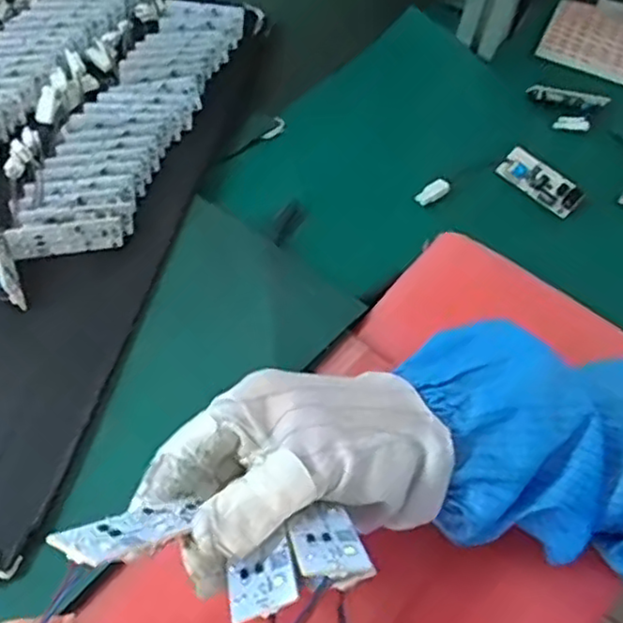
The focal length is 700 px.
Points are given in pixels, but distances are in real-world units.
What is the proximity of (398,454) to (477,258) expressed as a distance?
0.210 m

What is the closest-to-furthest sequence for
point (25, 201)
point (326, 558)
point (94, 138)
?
point (326, 558), point (25, 201), point (94, 138)

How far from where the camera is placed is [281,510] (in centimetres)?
24.7

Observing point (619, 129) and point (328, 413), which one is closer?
point (328, 413)

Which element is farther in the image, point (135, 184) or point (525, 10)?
point (525, 10)

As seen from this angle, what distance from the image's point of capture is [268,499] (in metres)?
0.246

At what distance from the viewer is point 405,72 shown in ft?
2.027

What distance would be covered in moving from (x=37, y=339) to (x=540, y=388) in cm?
26.8

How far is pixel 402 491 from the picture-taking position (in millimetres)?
283

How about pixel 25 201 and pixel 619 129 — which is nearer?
pixel 25 201

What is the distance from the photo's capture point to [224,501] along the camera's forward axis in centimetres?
24.4

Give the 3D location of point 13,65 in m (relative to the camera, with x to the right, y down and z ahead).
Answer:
(-0.214, -0.176, 0.505)

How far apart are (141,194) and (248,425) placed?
0.234 meters

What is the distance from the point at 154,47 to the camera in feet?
1.779

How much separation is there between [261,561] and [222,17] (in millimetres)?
486

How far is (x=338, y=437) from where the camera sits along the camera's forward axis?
0.266m

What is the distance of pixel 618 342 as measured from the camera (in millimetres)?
441

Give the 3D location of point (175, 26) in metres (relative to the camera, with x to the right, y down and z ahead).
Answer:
(-0.110, -0.230, 0.577)

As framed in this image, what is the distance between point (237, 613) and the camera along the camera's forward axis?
0.233 m

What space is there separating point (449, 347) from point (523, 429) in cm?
5.4

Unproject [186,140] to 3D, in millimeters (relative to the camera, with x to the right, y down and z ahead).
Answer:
(-92, -124, 516)

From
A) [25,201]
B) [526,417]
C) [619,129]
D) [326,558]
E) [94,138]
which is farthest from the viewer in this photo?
[619,129]

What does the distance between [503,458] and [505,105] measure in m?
0.388
